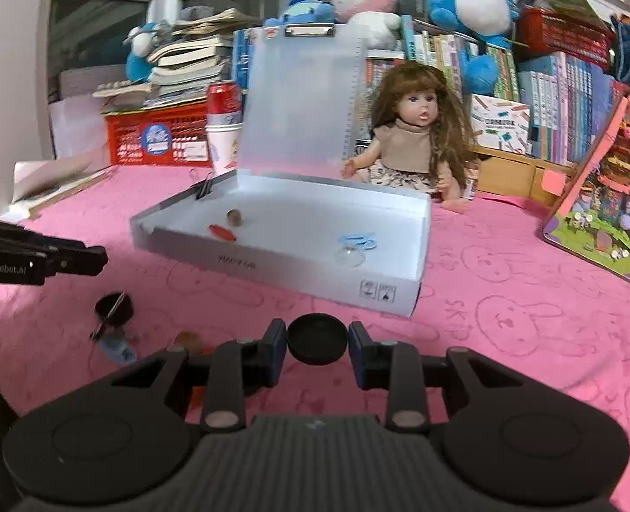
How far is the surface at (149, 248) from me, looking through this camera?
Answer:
roughly 0.314m
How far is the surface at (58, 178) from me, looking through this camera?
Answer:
roughly 0.517m
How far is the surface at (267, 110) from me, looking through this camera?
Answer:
roughly 0.561m
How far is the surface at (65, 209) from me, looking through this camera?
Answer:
roughly 0.443m
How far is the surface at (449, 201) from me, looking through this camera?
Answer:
roughly 0.452m
